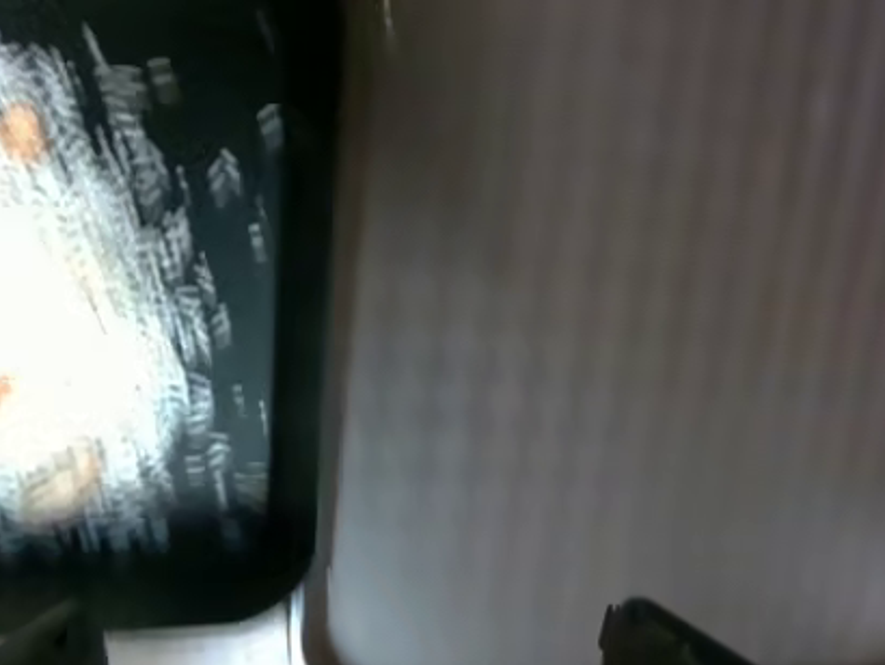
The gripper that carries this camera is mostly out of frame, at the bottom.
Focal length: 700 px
left or right to line up w/ the black tray seen at (206, 560)?
=> left
Is the black tray seen at (206, 560) still farther away than 5 cm along the line the tool tip is pointing?
=> Yes
